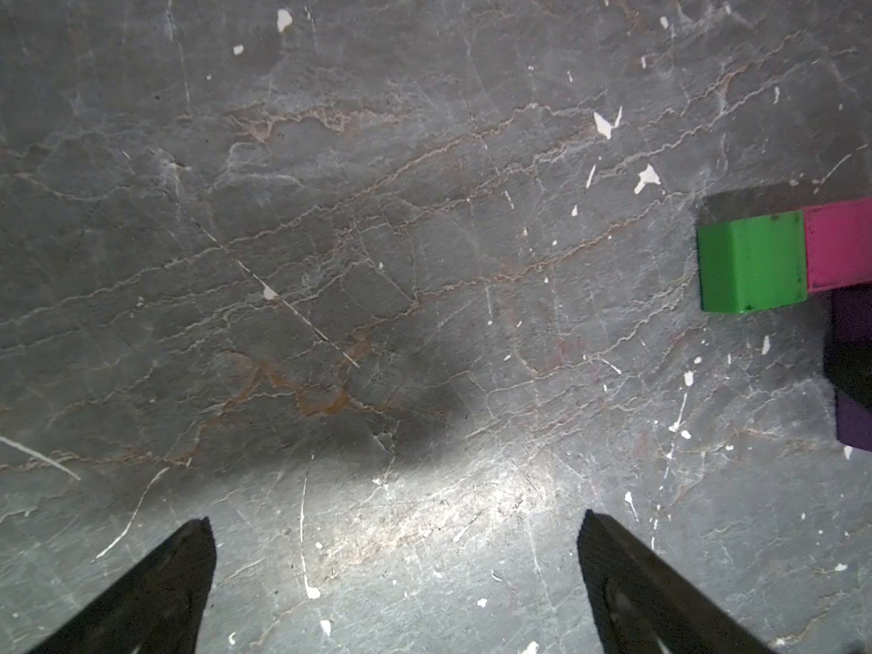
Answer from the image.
Query: L/R offset to the green block at (750, 250) from the tips? In centimeters, please.
Result: right: 12.1 cm
Query: How far is the green block at (750, 250) beyond where the jaws currently end, along the gripper axis? In centimeters, please.
Result: about 6.6 cm
Query: What's the end-effector-frame vertical offset between the gripper's line and the green block at (750, 250)? In centimeters, please.
Result: up: 5.1 cm
